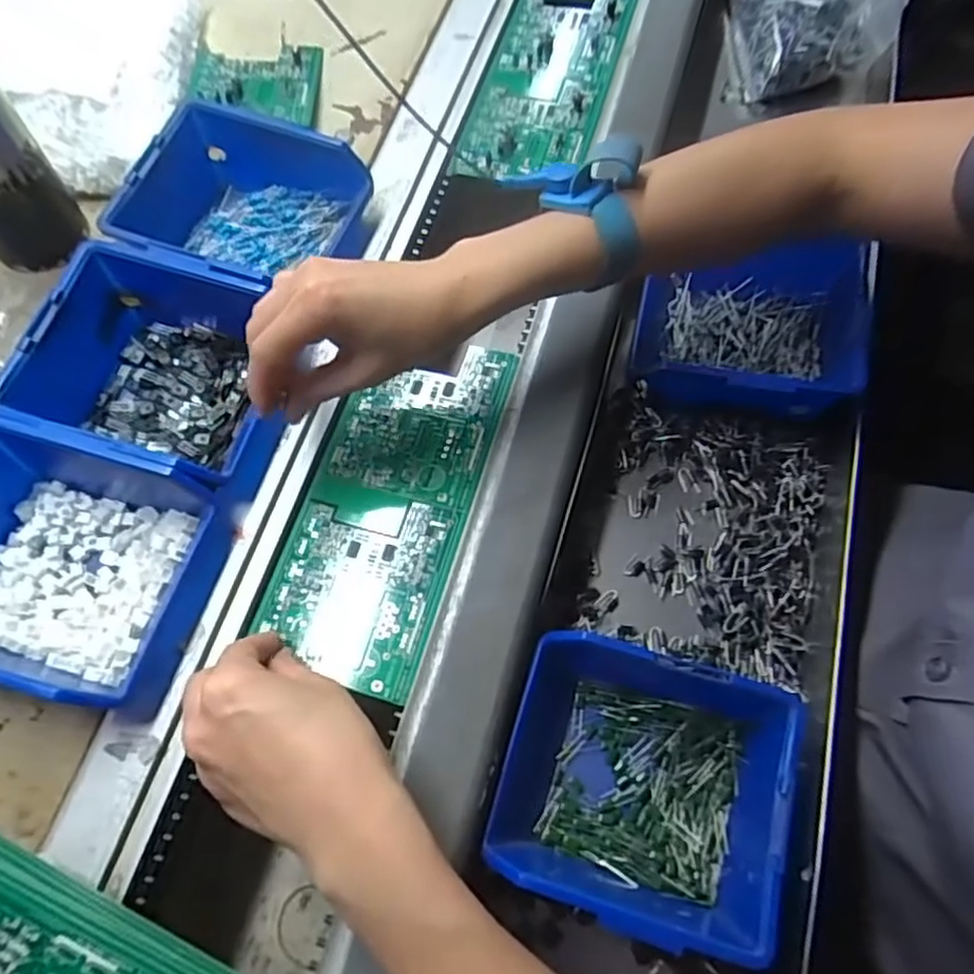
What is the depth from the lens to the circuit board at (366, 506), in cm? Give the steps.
Edges: (473, 347), (357, 694)
Physical size across the view ≈ 21.2 cm
Size in pixels = sqrt((473 - 357)^2 + (694 - 347)^2) = 366 px
Focal length ≈ 690 px
Distance = focal length * physical size / size in pixels = 690 * 21.2 / 366 = 40.0 cm
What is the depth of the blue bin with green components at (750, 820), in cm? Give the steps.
Edges: (506, 756), (789, 840)
Physical size across the view ≈ 15.0 cm
Size in pixels = sqrt((789 - 506)^2 + (840 - 756)^2) = 295 px
Distance = focal length * physical size / size in pixels = 690 * 15.0 / 295 = 35.1 cm
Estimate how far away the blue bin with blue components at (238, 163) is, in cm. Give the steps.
Edges: (115, 193), (368, 238)
Physical size across the view ≈ 16.9 cm
Size in pixels = sqrt((368 - 115)^2 + (238 - 193)^2) = 257 px
Distance = focal length * physical size / size in pixels = 690 * 16.9 / 257 = 45.4 cm
